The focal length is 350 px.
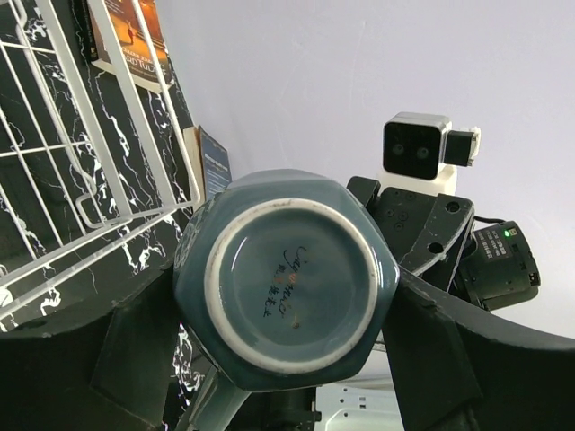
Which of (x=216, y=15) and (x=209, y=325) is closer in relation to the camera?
(x=209, y=325)

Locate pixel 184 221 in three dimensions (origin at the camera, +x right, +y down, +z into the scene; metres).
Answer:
(-0.163, 0.004, 0.547)

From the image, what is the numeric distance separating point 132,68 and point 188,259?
0.473 metres

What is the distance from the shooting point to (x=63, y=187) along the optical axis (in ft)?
1.061

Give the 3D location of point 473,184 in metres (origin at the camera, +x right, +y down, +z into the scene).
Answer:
(0.349, -0.065, 0.659)

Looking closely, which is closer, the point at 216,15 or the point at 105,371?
the point at 105,371

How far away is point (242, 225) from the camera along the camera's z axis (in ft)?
0.297

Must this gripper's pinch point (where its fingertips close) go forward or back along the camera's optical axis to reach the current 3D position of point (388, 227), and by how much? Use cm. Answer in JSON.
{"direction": "forward", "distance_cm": 8.1}

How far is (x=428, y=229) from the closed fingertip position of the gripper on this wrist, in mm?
105

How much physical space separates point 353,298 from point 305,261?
16mm

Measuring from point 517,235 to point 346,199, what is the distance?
0.244m

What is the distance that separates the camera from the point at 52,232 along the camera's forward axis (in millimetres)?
331

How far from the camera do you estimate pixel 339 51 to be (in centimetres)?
63.0

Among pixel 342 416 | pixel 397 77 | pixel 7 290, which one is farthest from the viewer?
pixel 397 77

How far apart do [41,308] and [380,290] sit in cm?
32.8

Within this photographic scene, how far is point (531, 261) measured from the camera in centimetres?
27.2

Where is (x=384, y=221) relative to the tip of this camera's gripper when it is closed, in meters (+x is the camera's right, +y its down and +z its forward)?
(0.066, -0.018, 0.085)

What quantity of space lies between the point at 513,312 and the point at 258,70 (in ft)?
2.346

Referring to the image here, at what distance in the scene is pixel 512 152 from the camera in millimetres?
626

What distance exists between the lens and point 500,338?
2.68 inches

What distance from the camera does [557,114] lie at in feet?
1.943

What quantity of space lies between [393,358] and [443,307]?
0.042 meters

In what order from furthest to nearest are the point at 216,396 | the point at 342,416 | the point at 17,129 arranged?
the point at 342,416 > the point at 17,129 > the point at 216,396

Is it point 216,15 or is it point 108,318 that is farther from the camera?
point 216,15

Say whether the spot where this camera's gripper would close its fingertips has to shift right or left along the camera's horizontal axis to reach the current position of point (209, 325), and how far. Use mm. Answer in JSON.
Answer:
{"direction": "left", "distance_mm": 19}

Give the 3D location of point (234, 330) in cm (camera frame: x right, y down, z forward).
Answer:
(-1.4, 2.9, 8.9)

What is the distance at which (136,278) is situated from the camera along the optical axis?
11.2 centimetres
